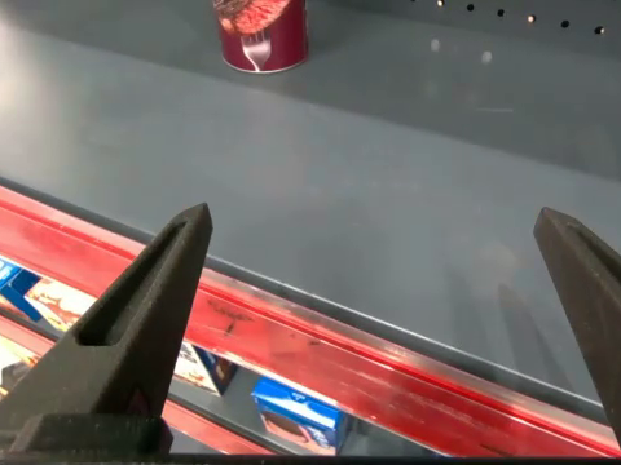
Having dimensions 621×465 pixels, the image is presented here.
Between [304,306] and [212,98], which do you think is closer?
[304,306]

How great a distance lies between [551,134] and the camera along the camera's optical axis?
0.792 ft

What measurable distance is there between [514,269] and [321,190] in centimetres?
10.1

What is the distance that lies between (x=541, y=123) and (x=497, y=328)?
0.152 m

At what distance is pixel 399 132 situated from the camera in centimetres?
24.8

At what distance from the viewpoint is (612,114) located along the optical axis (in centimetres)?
25.3

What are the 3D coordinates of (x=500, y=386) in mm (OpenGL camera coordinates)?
(70, -57, -149)

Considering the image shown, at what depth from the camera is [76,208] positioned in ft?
0.719

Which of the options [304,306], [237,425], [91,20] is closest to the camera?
[304,306]

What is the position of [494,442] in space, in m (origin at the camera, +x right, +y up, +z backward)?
(0.072, -0.083, -0.160)

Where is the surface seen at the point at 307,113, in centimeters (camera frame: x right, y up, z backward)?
(-0.1, 7.4, -26.4)

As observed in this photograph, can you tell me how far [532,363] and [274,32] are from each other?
0.804ft

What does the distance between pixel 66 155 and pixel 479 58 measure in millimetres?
279

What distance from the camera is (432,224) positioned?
0.201 meters

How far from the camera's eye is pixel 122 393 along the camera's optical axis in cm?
7.3

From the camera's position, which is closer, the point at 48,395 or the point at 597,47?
the point at 48,395

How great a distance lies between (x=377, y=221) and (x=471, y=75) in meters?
0.157

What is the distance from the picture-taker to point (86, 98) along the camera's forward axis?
28.2 cm

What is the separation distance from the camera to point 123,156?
0.798 feet

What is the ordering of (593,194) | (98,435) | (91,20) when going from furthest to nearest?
(91,20) > (593,194) > (98,435)

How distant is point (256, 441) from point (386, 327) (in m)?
0.444

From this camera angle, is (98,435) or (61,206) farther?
(61,206)

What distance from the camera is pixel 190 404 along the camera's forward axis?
1.875 feet
